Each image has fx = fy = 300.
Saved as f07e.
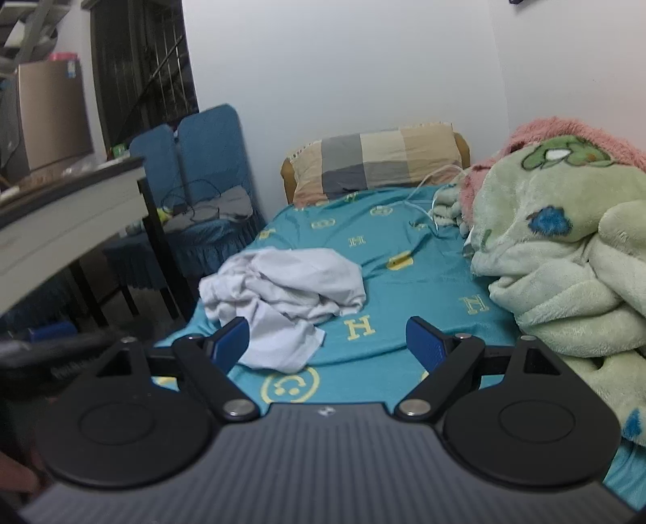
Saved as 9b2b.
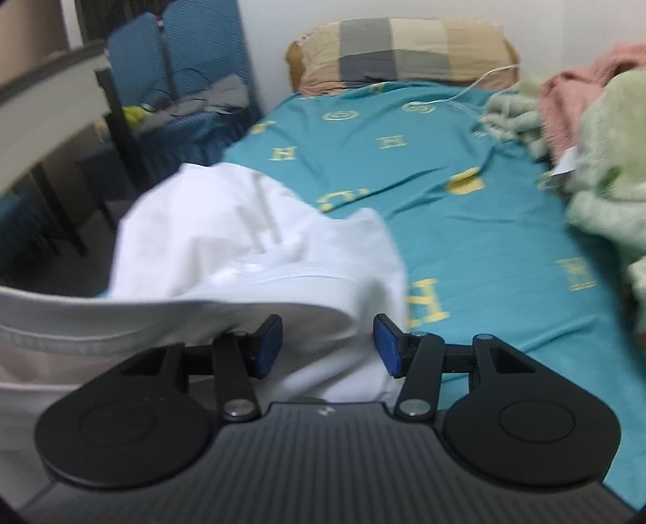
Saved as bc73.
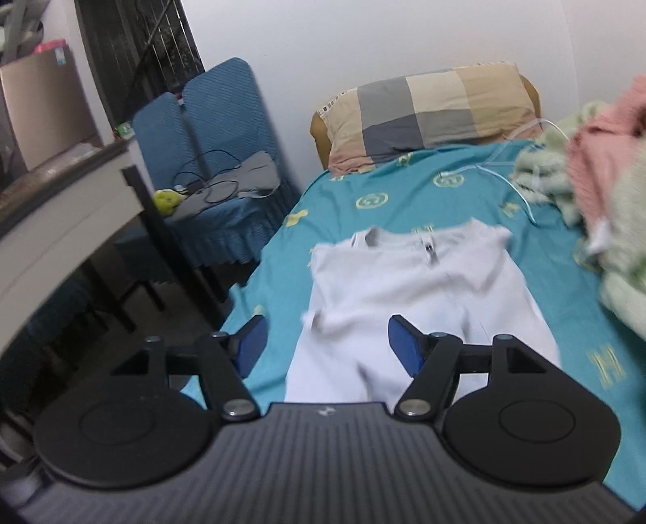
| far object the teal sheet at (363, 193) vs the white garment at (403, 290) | teal sheet |
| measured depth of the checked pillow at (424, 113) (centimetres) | 77.5 |
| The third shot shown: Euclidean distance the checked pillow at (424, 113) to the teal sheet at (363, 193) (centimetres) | 34.0 |
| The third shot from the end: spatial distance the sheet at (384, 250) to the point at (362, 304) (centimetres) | 21.7 |
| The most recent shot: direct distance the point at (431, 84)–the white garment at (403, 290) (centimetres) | 75.3 |
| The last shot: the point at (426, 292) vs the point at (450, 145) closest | point at (426, 292) |
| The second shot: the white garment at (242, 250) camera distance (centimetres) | 24.3 |
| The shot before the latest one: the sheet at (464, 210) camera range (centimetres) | 32.6 |
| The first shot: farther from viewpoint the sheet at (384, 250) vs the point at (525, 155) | sheet at (384, 250) |
